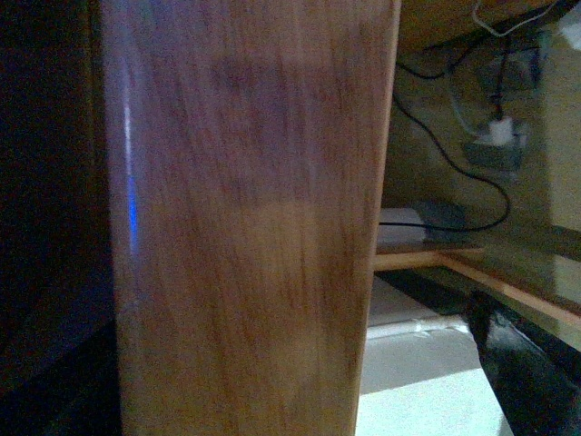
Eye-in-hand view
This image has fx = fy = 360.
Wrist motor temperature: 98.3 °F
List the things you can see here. Wooden post or panel, cables, plugs, wooden strips, pale surface, dark object at lower right
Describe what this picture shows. A smooth, glossy wooden post or panel fills much of the view, with cables, plugs and a pale surface in the dim area to its right.
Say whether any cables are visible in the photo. Yes, there are.
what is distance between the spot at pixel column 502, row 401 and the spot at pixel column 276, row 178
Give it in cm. 7.7 cm
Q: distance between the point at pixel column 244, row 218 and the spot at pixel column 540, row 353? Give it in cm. 6.7 cm
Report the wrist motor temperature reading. 98.3 °F
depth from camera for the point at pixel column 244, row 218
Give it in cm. 6.5 cm
